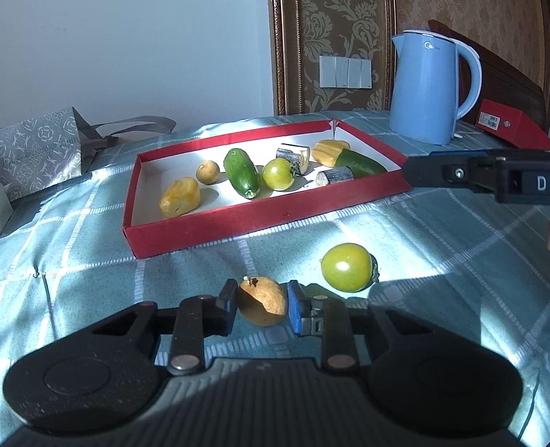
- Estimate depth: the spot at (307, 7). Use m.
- 0.498 meters
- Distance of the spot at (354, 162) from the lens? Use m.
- 0.291 meters
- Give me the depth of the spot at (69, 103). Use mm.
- 488 millimeters
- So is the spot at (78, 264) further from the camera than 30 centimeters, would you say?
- no
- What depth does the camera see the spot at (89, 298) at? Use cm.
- 16.9 centimeters
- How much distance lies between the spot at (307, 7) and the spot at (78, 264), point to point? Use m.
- 0.704 meters
